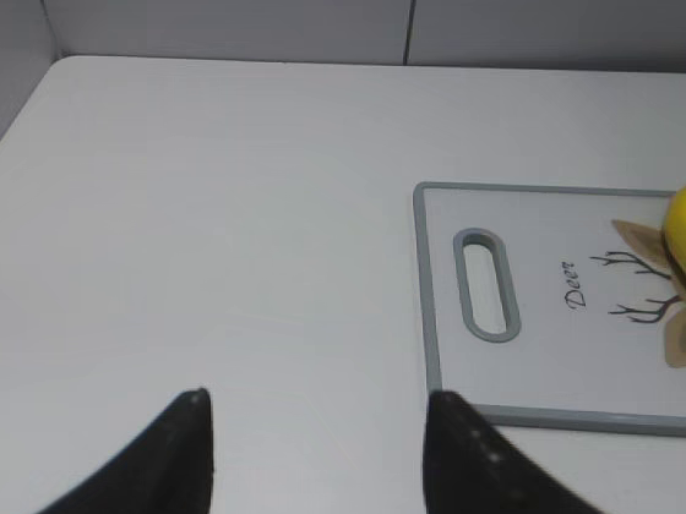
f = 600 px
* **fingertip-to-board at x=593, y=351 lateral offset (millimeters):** 190 to the right
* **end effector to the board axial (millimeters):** 266
